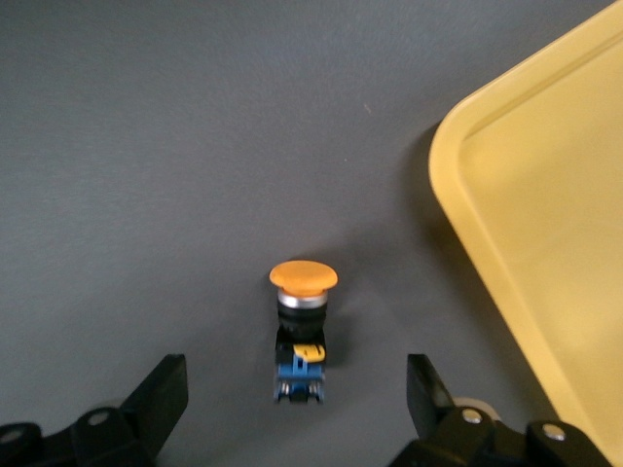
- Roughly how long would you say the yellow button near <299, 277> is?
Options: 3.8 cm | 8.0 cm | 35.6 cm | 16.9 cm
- 3.8 cm
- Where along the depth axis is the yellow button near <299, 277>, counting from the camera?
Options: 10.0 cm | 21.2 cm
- 21.2 cm
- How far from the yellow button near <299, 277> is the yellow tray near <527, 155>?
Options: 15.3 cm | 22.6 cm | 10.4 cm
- 15.3 cm
